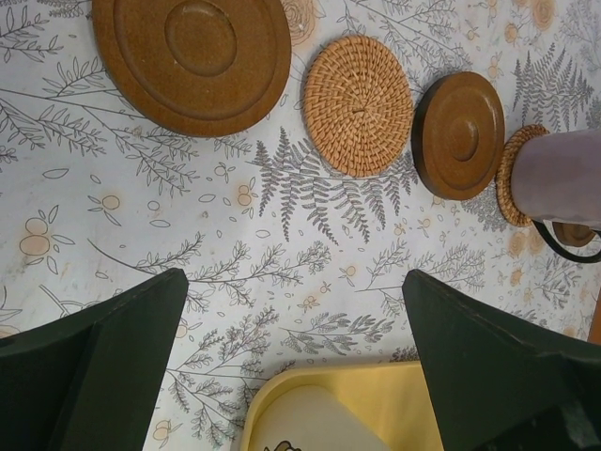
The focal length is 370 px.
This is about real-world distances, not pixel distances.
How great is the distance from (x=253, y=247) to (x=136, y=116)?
10.5 centimetres

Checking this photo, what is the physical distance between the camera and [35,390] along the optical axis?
66 mm

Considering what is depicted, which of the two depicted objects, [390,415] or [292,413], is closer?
[292,413]

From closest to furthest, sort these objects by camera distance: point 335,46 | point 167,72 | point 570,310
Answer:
point 167,72 → point 335,46 → point 570,310

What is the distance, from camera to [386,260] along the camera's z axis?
0.307 meters

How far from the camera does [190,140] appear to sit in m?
0.216

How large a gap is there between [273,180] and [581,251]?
1.476 feet

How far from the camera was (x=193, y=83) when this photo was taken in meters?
0.205

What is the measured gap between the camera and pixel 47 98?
7.09 inches

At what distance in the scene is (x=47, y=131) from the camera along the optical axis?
18.2cm

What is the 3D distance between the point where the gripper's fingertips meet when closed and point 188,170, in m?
0.109

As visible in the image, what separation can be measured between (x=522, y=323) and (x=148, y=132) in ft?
0.651

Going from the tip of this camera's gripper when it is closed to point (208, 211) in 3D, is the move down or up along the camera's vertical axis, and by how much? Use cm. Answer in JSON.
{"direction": "up", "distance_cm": 3.0}

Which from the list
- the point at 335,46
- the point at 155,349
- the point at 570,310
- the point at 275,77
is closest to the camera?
the point at 155,349

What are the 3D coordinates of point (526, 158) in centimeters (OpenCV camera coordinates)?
(21.5, -7.0, 34.8)

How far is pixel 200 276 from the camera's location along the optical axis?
23.2 cm

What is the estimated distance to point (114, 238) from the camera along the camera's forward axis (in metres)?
0.204

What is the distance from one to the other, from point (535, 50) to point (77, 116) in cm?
41.1

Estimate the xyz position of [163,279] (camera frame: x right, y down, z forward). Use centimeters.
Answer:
(-4.9, 1.7, 12.8)

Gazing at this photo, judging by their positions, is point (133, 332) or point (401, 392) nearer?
point (133, 332)

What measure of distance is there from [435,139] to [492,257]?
15.8 cm

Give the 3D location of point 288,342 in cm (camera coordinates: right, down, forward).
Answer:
(-1.1, 8.3, 27.2)

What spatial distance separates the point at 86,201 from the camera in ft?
0.640

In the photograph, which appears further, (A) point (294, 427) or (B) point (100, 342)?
(A) point (294, 427)

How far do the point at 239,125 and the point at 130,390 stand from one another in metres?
0.159

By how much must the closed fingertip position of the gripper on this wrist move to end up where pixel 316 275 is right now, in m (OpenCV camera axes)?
(0.014, 0.015, 0.126)

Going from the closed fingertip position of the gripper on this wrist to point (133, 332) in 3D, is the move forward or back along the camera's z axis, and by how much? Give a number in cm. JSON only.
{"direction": "back", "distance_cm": 4.6}
